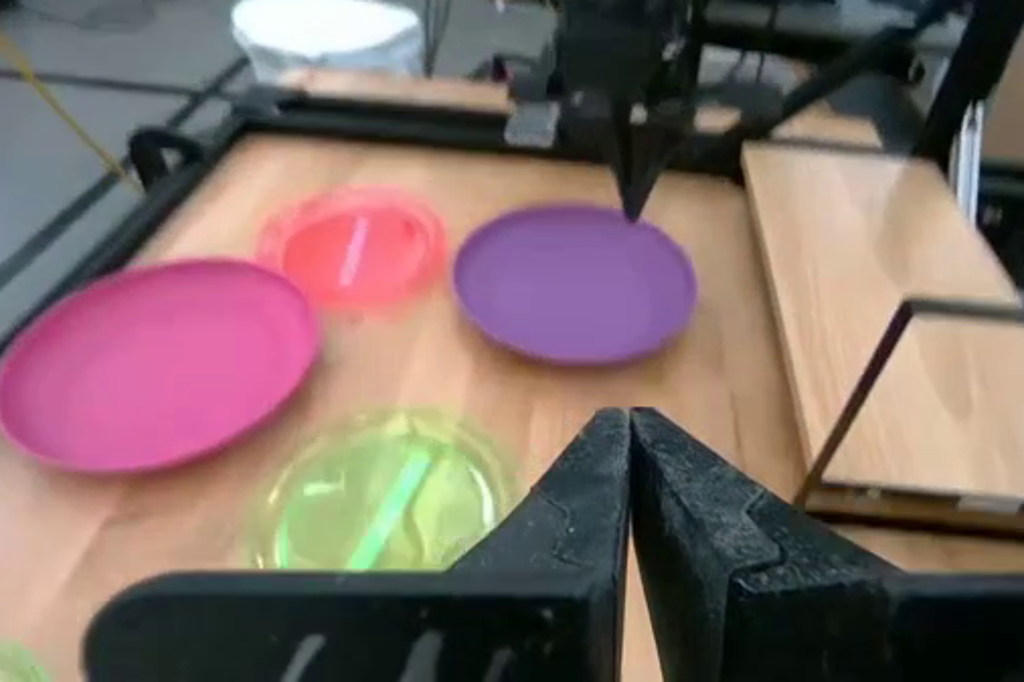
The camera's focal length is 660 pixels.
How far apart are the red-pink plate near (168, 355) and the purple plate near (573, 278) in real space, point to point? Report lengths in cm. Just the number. 30.9
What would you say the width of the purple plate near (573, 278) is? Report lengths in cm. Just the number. 19.2
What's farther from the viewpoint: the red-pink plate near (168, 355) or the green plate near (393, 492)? red-pink plate
